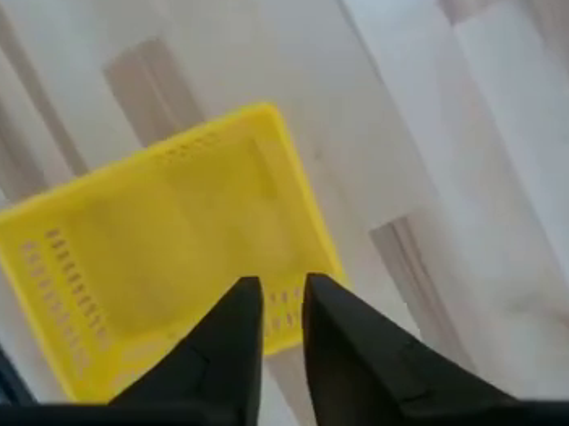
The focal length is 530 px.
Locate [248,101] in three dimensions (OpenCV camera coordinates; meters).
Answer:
(-0.021, -0.063, 0.293)

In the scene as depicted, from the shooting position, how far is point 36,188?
0.989ft

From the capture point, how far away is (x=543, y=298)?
0.317 meters

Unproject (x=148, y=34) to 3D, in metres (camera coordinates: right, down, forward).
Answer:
(-0.076, -0.100, 0.285)

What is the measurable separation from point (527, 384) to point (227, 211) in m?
0.208

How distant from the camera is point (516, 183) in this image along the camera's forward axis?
0.998 ft

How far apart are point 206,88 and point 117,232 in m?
0.100

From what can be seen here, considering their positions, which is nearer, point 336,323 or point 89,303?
point 336,323

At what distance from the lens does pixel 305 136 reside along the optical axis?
29.8 centimetres

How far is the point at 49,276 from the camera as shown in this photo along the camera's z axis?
0.910ft

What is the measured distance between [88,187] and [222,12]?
120 millimetres

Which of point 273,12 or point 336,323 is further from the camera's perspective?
point 273,12

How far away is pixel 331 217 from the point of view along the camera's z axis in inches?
12.06

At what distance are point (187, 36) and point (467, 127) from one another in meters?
0.163

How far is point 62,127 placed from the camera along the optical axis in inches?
11.58

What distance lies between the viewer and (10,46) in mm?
285

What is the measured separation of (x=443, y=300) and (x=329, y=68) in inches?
5.89

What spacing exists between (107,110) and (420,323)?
0.222m

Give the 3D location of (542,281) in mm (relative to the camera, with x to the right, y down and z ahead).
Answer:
(147, 39, 315)

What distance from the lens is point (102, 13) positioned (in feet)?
0.927

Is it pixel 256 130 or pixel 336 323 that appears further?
pixel 256 130
